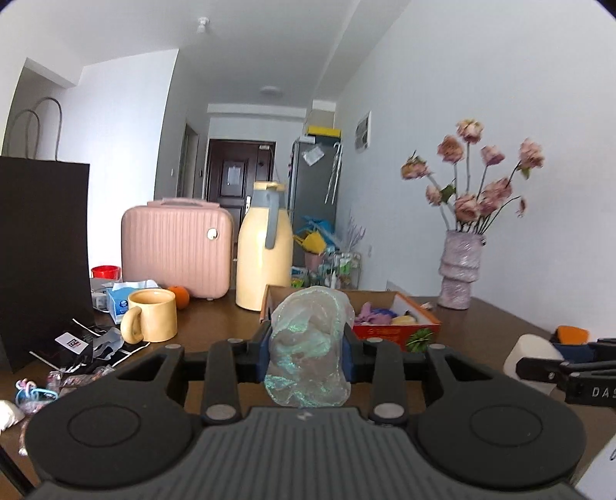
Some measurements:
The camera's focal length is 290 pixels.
**Question:** How far are the point at (258, 74) and the worktop at (481, 327) from each other, in cm?
**Answer:** Around 369.0 cm

**Question:** Could you tell me how far apart the point at (89, 284) and the point at (488, 318) really are, in cm?
**Answer:** Around 102.4 cm

**Question:** Distance, the point at (160, 52) to the point at (405, 57), in cm?
**Answer:** Around 255.9 cm

**Question:** What distance separates the worktop at (481, 327) from the camera, in cm?
**Answer:** Around 65.5 cm

